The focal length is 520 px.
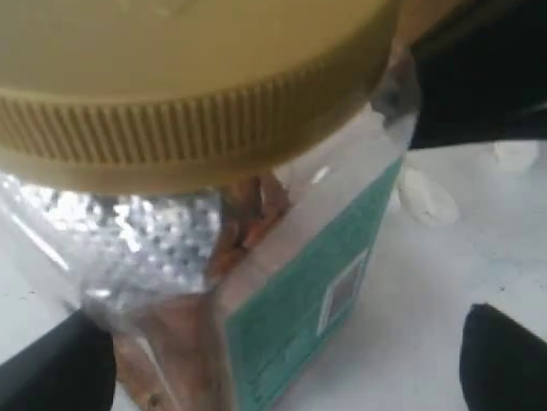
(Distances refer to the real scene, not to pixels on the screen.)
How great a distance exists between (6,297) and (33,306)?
13mm

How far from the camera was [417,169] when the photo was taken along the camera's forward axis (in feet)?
0.903

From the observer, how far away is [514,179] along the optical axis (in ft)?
0.892

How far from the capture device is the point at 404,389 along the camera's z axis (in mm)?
201

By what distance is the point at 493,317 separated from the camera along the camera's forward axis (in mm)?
107

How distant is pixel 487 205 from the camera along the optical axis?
260 mm

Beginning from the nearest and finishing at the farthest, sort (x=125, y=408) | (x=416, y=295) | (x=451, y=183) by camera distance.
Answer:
(x=125, y=408), (x=416, y=295), (x=451, y=183)

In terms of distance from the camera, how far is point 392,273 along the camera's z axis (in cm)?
23.4

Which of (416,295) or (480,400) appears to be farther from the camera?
(416,295)

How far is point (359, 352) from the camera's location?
0.689 ft

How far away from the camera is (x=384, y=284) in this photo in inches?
9.07

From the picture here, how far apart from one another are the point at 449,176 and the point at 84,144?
24.0cm

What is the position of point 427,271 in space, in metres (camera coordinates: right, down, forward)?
(0.069, 0.030, 0.235)

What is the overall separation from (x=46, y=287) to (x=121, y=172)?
7.27 inches

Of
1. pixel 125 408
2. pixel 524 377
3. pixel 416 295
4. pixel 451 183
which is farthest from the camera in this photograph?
pixel 451 183

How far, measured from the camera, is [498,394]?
0.331 ft

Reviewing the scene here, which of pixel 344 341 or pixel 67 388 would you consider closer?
pixel 67 388

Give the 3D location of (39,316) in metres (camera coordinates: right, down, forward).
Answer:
(-0.095, 0.045, 0.218)

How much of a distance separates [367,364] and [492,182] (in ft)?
0.407

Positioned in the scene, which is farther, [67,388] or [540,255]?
[540,255]

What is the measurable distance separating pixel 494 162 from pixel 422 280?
3.54 inches

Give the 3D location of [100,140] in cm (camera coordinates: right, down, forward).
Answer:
(-2.0, -0.7, 6.0)

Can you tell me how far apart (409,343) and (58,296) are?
148 mm
